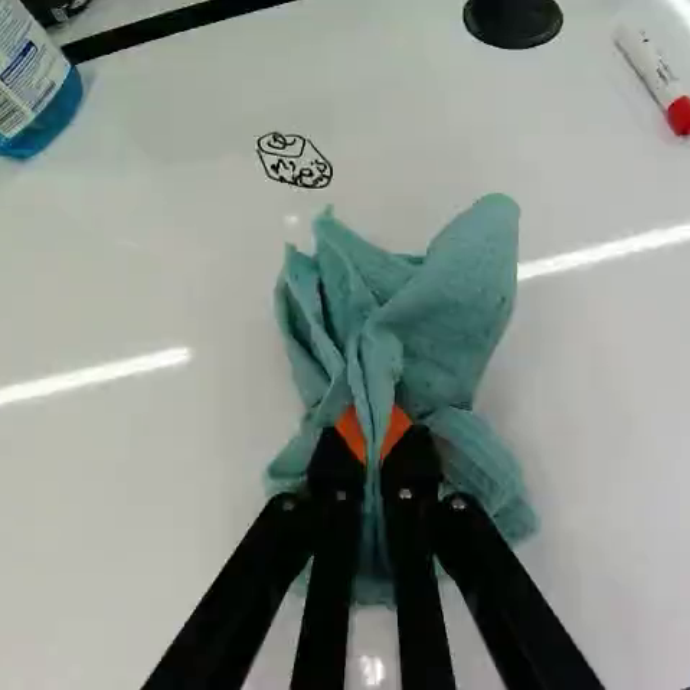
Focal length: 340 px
[request] Nearer to camera: the red cap, or the round black disc?
[reply] the red cap
[request] With the gripper opened to 0.028 meters, will the small black drawing fit between the fingers?
[reply] no
